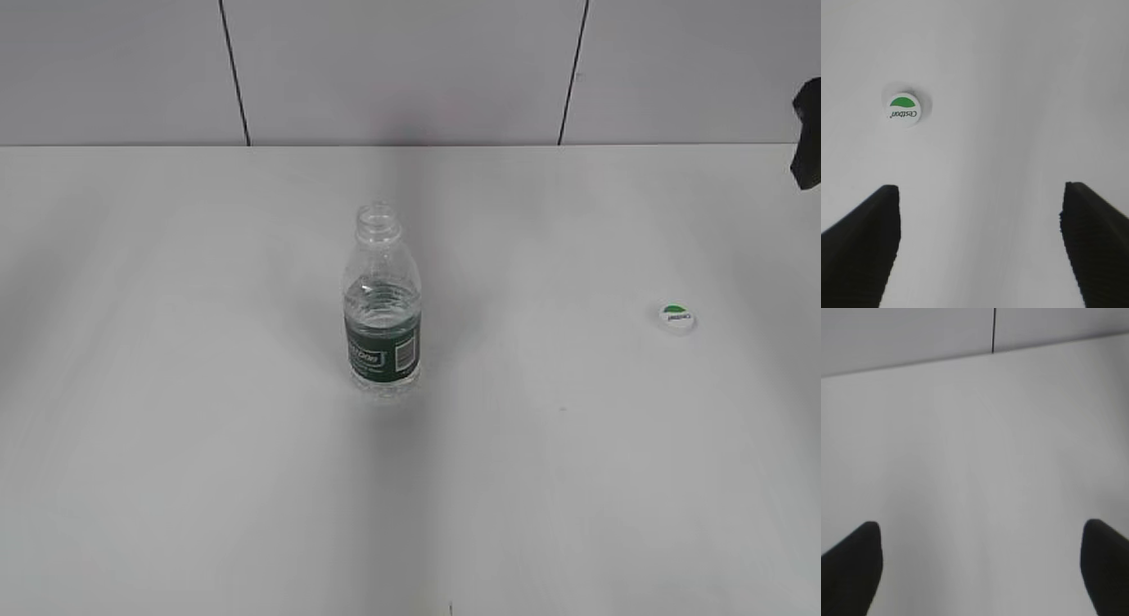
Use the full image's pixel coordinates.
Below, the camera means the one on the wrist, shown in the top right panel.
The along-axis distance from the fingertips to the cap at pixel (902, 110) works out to 0.168 m.
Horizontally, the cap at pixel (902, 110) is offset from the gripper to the left.
